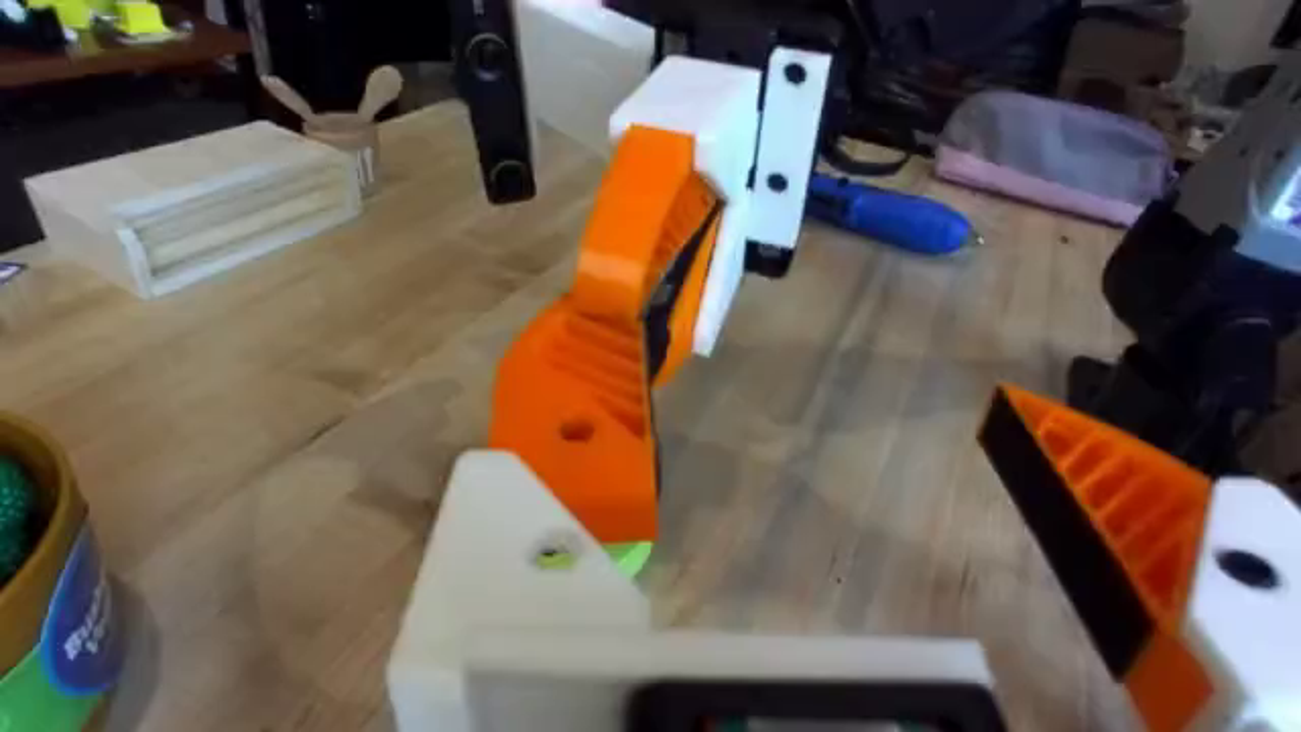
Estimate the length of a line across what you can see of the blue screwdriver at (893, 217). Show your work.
Physical size ≈ 4.5 cm
Endpoints: (887, 243), (900, 194)
Size in the image = sqrt((900 - 887)^2 + (243 - 194)^2) = 51 px
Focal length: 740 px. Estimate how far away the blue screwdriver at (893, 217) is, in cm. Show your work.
Depth = focal length * physical size / size in the image = 740 * 4.5 / 51 = 65.3 cm
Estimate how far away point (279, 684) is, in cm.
29.8
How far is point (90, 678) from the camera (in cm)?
25.2
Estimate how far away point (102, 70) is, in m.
1.272
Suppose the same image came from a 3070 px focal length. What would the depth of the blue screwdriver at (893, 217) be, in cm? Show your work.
Depth = focal length * physical size / size in the image = 3070 * 4.5 / 51 = 270.9 cm
